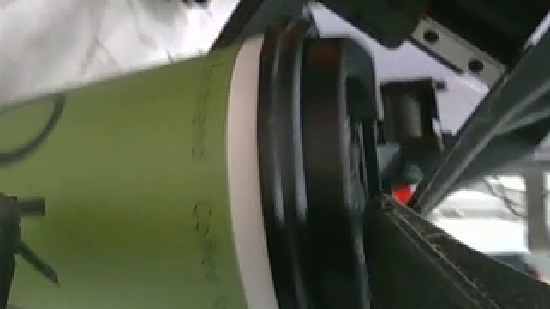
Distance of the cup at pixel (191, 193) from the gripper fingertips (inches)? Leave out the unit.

0.3

